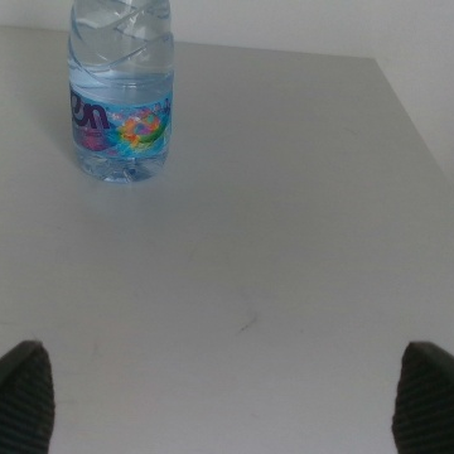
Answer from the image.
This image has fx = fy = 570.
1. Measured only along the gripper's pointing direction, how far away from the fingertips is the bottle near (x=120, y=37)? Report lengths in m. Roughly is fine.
0.24 metres.
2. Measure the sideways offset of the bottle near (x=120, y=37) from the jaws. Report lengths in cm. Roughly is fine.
Left by 5 centimetres.
